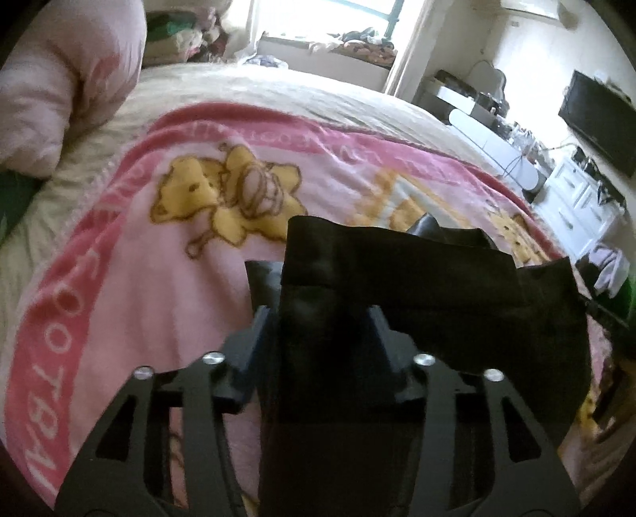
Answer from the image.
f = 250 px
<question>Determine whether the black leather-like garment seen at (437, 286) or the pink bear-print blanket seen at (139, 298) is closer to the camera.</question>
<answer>the black leather-like garment</answer>
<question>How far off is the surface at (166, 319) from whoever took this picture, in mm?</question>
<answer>157 millimeters</answer>
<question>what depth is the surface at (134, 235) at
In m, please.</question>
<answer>0.197 meters</answer>
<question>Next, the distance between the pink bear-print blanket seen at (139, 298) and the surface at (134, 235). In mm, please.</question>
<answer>77 millimeters</answer>
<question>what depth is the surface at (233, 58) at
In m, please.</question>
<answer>1.540 meters</answer>
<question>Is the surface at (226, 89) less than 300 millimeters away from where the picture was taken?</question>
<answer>nope</answer>
